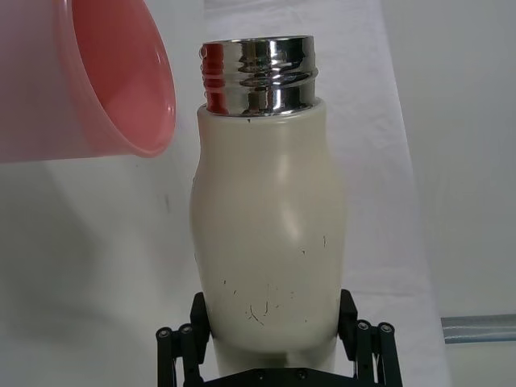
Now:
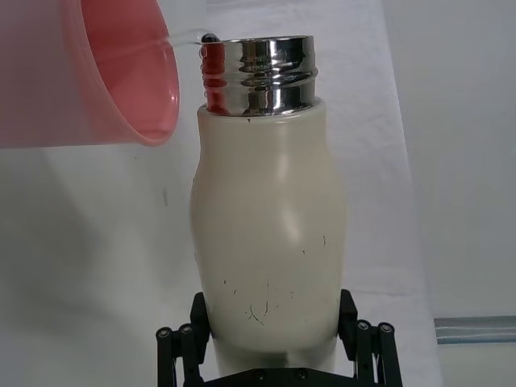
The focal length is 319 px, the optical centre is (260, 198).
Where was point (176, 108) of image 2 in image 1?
[173, 117]
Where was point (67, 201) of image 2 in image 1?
[68, 210]
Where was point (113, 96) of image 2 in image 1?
[110, 107]
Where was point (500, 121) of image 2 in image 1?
[503, 117]
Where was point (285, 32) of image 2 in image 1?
[285, 32]
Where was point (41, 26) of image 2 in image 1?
[35, 45]
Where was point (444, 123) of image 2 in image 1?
[446, 121]
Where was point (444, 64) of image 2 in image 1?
[445, 62]
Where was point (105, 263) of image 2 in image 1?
[107, 270]
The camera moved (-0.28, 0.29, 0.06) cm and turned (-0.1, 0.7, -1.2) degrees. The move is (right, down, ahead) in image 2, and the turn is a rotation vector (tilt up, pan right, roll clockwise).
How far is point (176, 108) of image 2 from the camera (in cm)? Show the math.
Match in image 1: (173, 117)
Lens distortion: small
With the camera's turn undone = (173, 117) rotated by (0.1, -0.7, 1.2) degrees = (170, 114)
Shift in x = 170 − 176 = -6 px, too small to triangulate
Depth by eye ≈ 14.1 cm
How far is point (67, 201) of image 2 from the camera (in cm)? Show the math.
Match in image 1: (68, 210)
Lens distortion: small
With the camera's turn undone = (68, 210) rotated by (0.1, -0.7, 1.2) degrees = (62, 205)
Shift in x = 62 − 67 = -5 px, too small to triangulate
Depth by eye ≈ 18.4 cm
